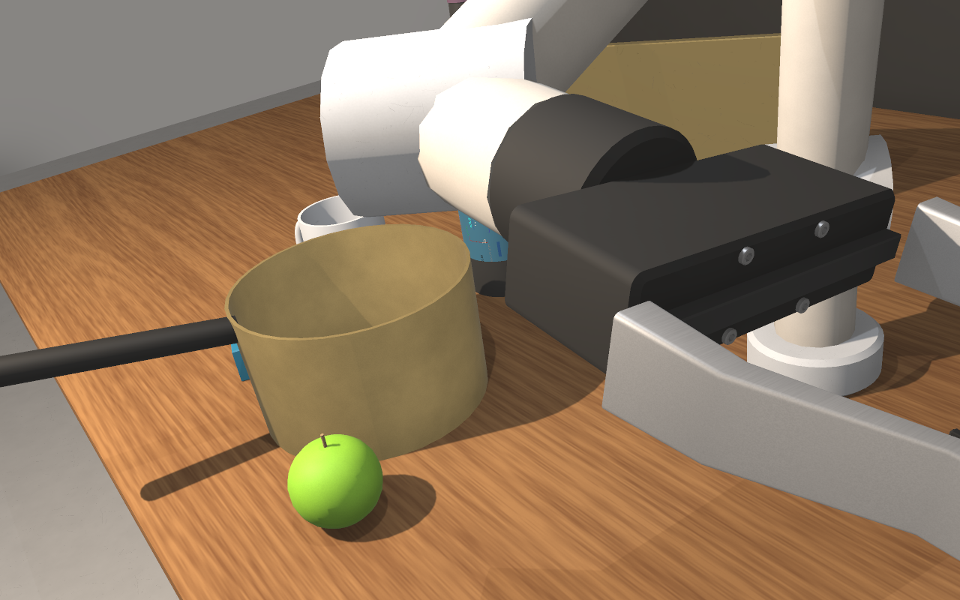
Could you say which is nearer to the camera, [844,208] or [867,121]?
[844,208]

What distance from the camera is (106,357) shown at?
2.014ft

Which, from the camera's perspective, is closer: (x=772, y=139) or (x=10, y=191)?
(x=772, y=139)

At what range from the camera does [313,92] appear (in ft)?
16.40

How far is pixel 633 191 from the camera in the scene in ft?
0.85

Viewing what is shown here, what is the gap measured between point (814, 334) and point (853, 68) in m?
0.20

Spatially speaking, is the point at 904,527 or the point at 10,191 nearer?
the point at 904,527

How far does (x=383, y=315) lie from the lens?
816 mm

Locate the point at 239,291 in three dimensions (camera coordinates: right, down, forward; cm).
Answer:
(-20.0, -0.7, 71.1)

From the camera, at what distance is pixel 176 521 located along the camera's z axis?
632mm

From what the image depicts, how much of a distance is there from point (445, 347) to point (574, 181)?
0.39 meters

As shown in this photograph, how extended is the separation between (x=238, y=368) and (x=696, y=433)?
0.66 metres

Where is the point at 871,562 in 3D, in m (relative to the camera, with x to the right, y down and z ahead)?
(0.229, 0.154, 0.502)

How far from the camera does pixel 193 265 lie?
3.496ft

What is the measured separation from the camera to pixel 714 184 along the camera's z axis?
26.6cm

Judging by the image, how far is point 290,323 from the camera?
777 mm

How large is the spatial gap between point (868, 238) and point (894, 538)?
1.063ft
